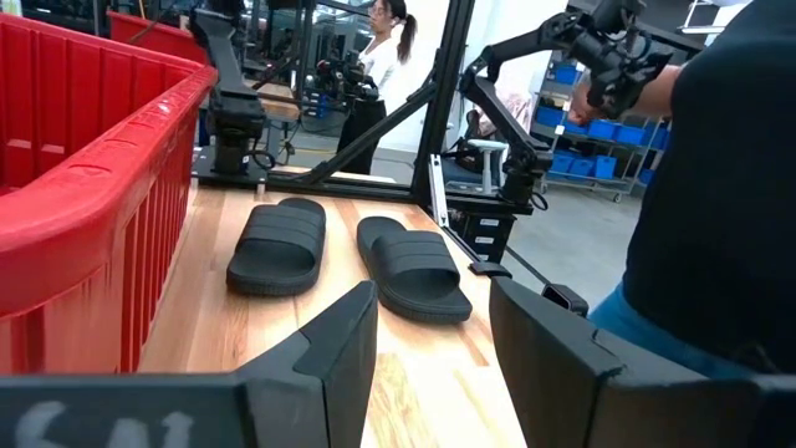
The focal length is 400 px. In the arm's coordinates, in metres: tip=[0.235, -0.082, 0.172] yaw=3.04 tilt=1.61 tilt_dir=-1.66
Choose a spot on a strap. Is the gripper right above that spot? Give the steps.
Strap: at (407, 250)
Going straight down, the gripper lands: below the picture
Offset right in the picture: about 0.021 m
Offset up in the picture: about 0.351 m
Picture right, in the arm's axes = (cos(yaw), sin(yaw)) = (cos(3.04), sin(3.04)) = (-0.995, 0.101)
Picture up, in the arm's axes = (-sin(yaw), cos(yaw)) = (-0.101, -0.995)
Move = offset right * picture right + offset up * picture up = 0.021 * (-0.995, 0.101) + 0.351 * (-0.101, -0.995) = (-0.056, -0.347) m
Goal = tip + move = (0.235, -0.082) + (-0.056, -0.347) = (0.179, -0.429) m
Length of the move = sqrt((-0.056)^2 + (-0.347)^2) = 0.351 m
Lined up (within 0.02 m)? 0.351 >= 0.02, so no
